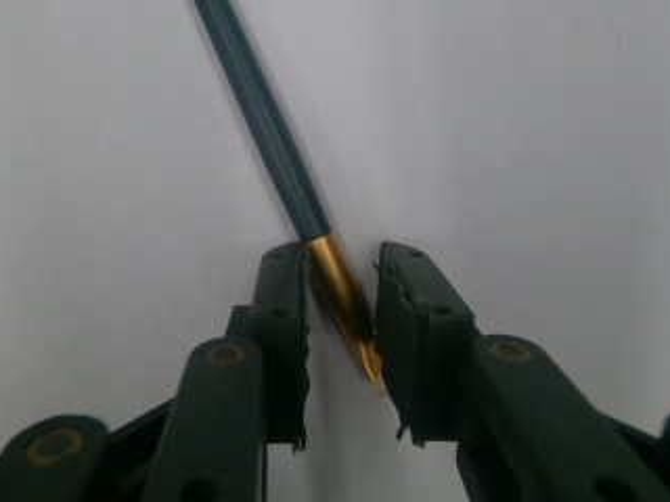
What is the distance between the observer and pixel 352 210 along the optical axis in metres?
0.107

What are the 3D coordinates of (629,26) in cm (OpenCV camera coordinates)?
(6.4, -4.9, 10.4)

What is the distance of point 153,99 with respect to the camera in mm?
101

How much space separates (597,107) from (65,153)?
0.122 metres

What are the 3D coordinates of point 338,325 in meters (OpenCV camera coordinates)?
(0.000, 0.017, 0.106)

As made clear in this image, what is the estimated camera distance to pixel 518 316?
113 mm

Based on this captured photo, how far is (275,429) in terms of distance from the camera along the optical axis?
0.221 ft

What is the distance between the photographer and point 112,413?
0.110m

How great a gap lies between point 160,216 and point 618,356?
116 mm

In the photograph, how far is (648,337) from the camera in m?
0.115

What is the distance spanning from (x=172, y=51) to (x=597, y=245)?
0.108 meters

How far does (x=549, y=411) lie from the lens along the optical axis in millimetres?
54

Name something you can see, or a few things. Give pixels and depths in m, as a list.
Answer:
- pen [269,116]: 0.099 m

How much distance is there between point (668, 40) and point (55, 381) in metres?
0.164

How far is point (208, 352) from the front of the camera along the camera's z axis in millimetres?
63
